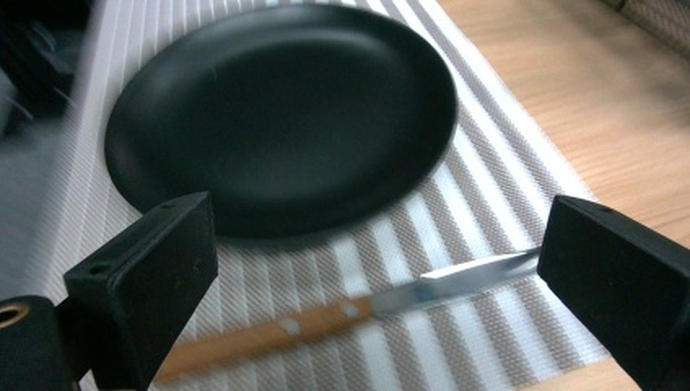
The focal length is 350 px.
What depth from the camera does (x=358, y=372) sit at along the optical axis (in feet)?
0.510

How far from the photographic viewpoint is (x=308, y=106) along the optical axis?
240 millimetres

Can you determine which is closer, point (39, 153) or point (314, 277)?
point (314, 277)

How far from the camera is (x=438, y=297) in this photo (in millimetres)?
171

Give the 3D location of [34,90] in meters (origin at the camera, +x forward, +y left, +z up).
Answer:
(1.098, 0.971, 0.330)

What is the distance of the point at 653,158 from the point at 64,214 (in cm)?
35.8

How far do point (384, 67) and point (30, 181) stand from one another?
3.877ft

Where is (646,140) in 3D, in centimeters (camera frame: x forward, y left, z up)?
(22.4, -19.3, 3.5)

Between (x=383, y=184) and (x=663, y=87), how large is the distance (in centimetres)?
22.6

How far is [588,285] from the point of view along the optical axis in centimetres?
7.9

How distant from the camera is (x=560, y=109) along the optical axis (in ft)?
0.792

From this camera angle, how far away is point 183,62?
0.253 meters

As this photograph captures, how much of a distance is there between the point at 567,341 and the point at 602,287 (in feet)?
0.348

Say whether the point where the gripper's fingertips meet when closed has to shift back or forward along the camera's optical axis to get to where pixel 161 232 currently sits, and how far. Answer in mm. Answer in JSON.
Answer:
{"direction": "back", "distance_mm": 43}

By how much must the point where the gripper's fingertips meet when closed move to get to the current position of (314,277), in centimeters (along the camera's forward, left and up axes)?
(6.7, 2.5, -3.4)

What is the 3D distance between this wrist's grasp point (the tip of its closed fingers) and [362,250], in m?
0.078

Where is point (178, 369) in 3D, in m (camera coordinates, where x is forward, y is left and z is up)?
(0.149, 0.071, -0.073)

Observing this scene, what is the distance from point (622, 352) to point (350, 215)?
0.395ft

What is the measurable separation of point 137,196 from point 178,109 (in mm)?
82

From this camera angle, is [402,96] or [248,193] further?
[402,96]

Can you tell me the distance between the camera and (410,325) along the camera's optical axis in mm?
166

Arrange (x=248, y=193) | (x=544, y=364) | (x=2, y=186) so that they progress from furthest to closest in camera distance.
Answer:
(x=2, y=186) > (x=248, y=193) > (x=544, y=364)

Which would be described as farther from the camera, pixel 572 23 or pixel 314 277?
pixel 572 23

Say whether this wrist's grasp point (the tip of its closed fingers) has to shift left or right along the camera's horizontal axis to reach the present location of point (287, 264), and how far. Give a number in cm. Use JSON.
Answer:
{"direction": "left", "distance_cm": 4.0}

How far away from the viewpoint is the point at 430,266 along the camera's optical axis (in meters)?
0.182

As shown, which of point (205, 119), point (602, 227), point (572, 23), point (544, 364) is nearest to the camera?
point (602, 227)

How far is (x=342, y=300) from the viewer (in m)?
0.173
